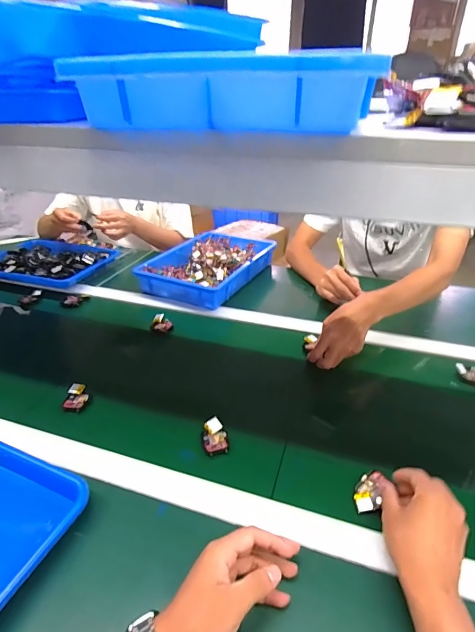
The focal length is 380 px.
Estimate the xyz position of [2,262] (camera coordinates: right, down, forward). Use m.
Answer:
(-0.624, -0.143, 1.001)

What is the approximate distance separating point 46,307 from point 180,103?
2.577 ft

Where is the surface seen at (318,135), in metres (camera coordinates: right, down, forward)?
(0.054, -0.121, 0.252)

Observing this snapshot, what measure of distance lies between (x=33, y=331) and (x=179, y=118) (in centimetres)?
184.4

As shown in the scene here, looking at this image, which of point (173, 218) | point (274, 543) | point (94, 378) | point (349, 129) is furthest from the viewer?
point (94, 378)

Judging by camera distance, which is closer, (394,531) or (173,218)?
(394,531)

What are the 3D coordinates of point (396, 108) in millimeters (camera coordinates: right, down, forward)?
(123, -160, 291)

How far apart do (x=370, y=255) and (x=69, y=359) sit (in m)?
1.64

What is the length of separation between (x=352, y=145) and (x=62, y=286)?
2.784ft

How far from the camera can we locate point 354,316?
666 millimetres

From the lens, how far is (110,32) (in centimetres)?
31.7

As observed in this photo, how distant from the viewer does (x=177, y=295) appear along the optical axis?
2.873 ft

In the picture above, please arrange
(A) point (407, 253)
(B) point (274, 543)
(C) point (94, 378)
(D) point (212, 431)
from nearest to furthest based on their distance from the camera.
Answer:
(B) point (274, 543) < (D) point (212, 431) < (A) point (407, 253) < (C) point (94, 378)

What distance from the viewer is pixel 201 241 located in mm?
1092

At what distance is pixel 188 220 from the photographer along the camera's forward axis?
1.25 metres

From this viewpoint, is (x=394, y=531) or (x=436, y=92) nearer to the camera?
(x=436, y=92)

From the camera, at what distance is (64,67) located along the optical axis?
25.1 centimetres

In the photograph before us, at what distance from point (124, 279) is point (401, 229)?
0.76 meters

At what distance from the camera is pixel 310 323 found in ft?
2.74

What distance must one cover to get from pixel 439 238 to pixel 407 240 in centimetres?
18.2

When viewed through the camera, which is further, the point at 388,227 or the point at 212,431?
the point at 388,227

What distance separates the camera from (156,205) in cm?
118.0

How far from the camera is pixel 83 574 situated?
40.7 cm
